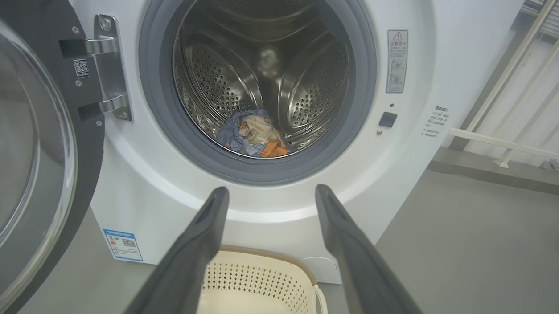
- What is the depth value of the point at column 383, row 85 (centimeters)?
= 29.9
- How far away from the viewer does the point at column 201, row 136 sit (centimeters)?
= 39.2
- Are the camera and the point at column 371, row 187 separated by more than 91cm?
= no
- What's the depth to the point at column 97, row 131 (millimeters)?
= 269
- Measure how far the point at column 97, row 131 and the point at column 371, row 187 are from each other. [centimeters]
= 41.0
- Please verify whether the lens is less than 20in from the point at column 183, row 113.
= yes
